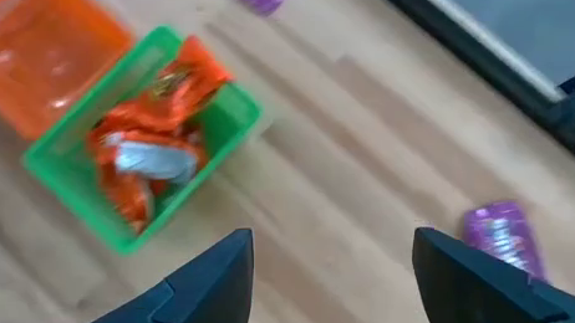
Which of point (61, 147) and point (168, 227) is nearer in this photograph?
point (61, 147)

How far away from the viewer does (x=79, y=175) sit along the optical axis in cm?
35.0

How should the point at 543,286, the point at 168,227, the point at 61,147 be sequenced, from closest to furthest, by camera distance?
the point at 543,286 → the point at 61,147 → the point at 168,227

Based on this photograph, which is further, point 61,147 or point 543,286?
point 61,147

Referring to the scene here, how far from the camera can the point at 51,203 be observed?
36.2 cm

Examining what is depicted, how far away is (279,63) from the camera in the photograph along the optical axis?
38.6 centimetres

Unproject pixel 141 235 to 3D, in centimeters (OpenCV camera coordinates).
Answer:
(-10.7, 5.5, 30.1)

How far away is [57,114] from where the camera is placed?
0.38m

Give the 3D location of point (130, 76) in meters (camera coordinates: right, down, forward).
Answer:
(-0.128, -0.069, 0.337)

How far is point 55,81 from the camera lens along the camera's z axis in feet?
1.25

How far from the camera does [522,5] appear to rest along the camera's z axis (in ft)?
4.43

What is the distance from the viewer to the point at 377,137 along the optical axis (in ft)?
1.22

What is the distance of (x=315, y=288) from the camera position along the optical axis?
0.35 metres

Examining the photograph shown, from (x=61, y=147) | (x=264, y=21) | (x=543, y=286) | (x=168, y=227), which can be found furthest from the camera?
(x=264, y=21)

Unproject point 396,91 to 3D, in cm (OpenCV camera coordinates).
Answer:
(10.3, -6.6, 38.0)

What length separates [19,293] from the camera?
0.35m

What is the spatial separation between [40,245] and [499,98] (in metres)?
0.44

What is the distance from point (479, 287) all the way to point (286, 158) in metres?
0.30

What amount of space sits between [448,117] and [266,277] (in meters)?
0.22

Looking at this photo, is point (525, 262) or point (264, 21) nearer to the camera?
point (525, 262)

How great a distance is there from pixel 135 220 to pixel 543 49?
4.742ft

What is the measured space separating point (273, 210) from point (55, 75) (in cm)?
23.7

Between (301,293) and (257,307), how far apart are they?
0.131ft
